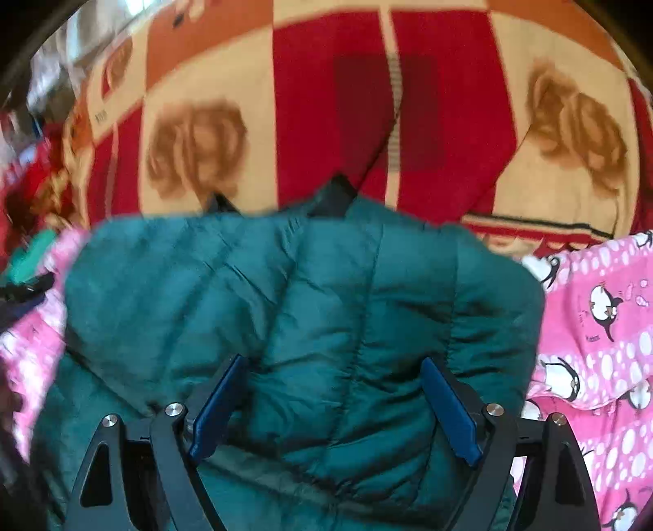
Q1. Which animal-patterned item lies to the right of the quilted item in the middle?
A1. Pink fabric with penguins

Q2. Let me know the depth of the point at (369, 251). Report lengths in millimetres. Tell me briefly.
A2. Somewhere near 151 millimeters.

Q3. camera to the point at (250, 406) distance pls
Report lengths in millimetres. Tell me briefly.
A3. Somewhere near 114 millimeters.

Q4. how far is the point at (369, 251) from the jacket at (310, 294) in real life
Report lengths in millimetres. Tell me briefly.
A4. Approximately 45 millimeters.

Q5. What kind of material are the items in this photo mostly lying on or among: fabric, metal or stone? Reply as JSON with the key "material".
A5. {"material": "fabric"}

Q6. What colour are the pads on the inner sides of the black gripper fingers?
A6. Blue

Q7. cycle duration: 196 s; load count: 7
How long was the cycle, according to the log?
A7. 196 s

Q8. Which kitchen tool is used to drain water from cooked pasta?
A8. A colander

